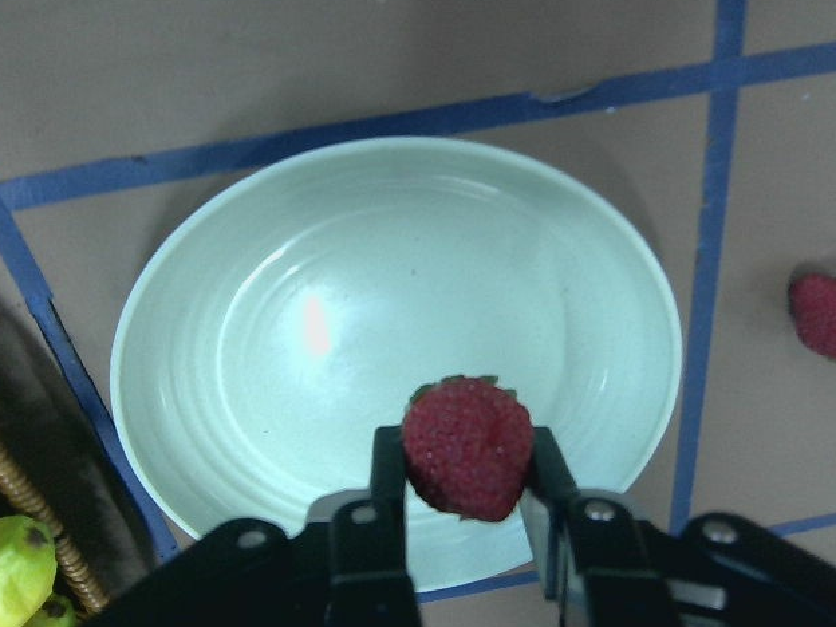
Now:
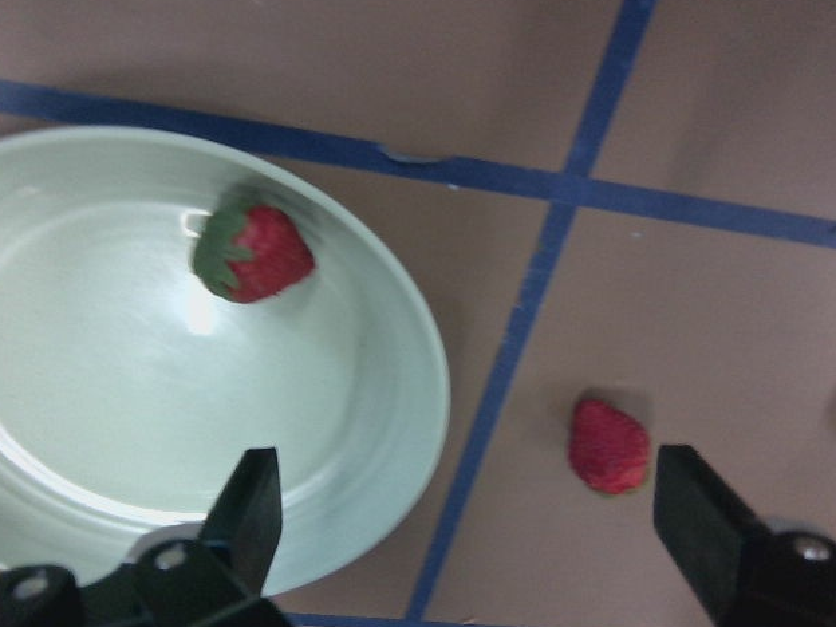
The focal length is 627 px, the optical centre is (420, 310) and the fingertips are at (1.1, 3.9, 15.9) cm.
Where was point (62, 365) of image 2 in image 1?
[298, 391]
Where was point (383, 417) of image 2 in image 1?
[606, 352]
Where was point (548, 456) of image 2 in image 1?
[777, 341]
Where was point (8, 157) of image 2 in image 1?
[212, 218]
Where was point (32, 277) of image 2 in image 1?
[256, 321]
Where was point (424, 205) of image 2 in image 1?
[586, 137]
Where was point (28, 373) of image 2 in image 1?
[273, 407]
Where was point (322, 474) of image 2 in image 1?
[558, 426]
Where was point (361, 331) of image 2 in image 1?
[561, 276]
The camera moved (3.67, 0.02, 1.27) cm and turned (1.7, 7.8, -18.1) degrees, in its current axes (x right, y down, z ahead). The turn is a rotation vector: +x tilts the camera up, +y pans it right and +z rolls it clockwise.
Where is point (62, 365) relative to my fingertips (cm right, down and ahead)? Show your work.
Match in image 1: (298, 391)
Lens distortion: small
Without the rotation = (298, 391) rotated by (-1.7, -7.8, 18.1) degrees = (184, 356)
Disparity in x = 184 - 62 = 122 px
Pixels from centre = 184 - 420 = -236 px
Depth = (focal length · move right - pixels from centre · move ahead) / disparity = (627 · 3.67 - (-236) · 1.27) / 122 = (2301.09 - (-299.72)) / 122 = 2600.81 / 122 = 21.3 cm
Right of the camera = (x - centre x) · depth / focal length = (62 - 420) · 21.3 / 627 = -12.2 cm
Down from the camera = (y - centre y) · depth / focal length = (365 - 310) · 21.3 / 627 = 1.9 cm
From the fingertips = (right, down, depth) - fingertips = (-12.2, 1.9, 21.3) - (1.1, 3.9, 15.9) = (-13.3, -2.0, 5.4) cm
Would the fingertips close on that exact spot? no
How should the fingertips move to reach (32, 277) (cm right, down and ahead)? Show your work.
Match in image 1: (256, 321)
Lens distortion: small
Without the rotation = (256, 321) rotated by (-1.7, -7.8, 18.1) degrees = (164, 273)
Disparity in x = 164 - 32 = 132 px
Pixels from centre = 164 - 420 = -256 px
Depth = (focal length · move right - pixels from centre · move ahead) / disparity = (627 · 3.67 - (-256) · 1.27) / 132 = (2301.09 - (-325.12)) / 132 = 2626.21 / 132 = 19.9 cm
Right of the camera = (x - centre x) · depth / focal length = (32 - 420) · 19.9 / 627 = -12.3 cm
Down from the camera = (y - centre y) · depth / focal length = (277 - 310) · 19.9 / 627 = -1.0 cm
From the fingertips = (right, down, depth) - fingertips = (-12.3, -1.0, 19.9) - (1.1, 3.9, 15.9) = (-13.4, -4.9, 4.0) cm
Would the fingertips close on that exact spot? no
